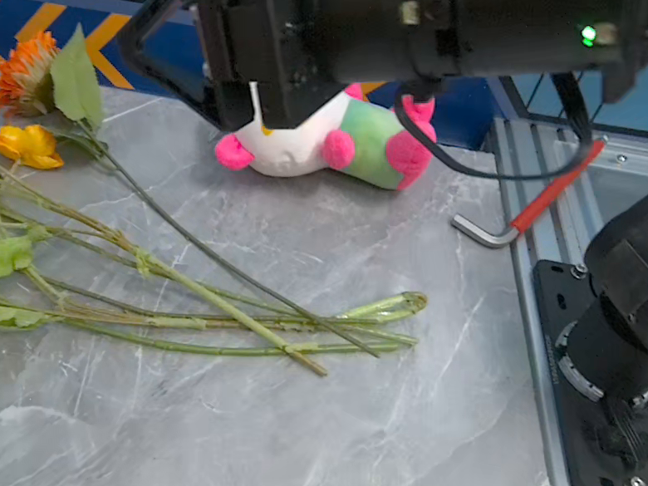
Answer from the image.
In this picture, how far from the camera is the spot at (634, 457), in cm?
41 cm.
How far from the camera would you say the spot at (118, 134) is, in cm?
56 cm.
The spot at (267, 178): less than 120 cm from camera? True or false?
True.
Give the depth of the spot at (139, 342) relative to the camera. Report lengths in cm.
41 cm.
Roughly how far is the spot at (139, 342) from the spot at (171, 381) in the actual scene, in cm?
4 cm.
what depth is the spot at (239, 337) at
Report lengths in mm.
429 mm.
